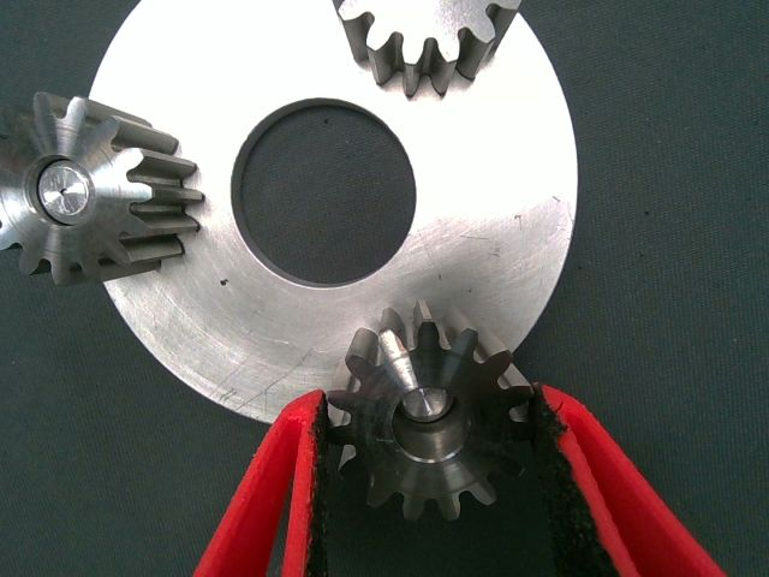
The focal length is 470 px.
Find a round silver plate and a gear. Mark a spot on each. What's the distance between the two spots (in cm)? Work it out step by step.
Round silver plate: pixel (252, 337), depth ≈ 12.9 cm
Gear: pixel (94, 198), depth ≈ 9.9 cm
Gap in the image plane ≈ 4.1 cm
Depth gap = 12.9 − 9.9 = 3.0 cm
Distance = √(gap in the image plane² + depth gap²) = √(4.1² + 3.0²) = 5.1 cm
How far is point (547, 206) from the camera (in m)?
0.12
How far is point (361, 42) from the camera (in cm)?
10.5
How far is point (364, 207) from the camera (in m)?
0.13
